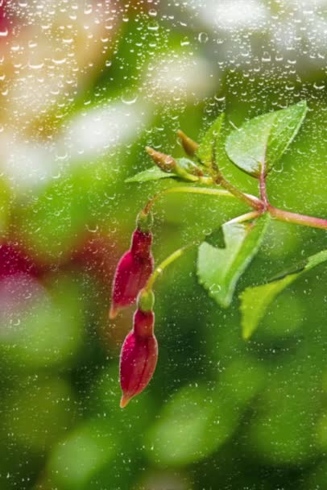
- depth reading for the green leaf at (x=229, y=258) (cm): 28.9
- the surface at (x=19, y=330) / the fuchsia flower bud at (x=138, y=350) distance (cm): 14.1
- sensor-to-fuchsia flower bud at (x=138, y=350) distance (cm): 32.1
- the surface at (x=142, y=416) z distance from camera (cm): 45.3
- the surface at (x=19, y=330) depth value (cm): 45.1
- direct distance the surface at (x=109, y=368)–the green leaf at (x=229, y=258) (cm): 17.5
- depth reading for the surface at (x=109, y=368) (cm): 45.1
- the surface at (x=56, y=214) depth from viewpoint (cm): 45.5
